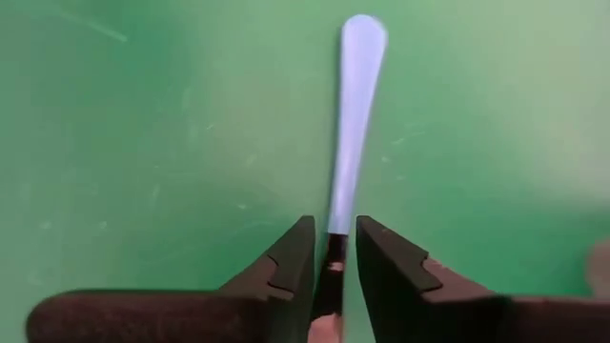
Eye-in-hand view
Figure out the distance from the fingertips to the light blue handle at [355, 114]. Reply in plain English.
The light blue handle at [355, 114] is 2.3 inches away.
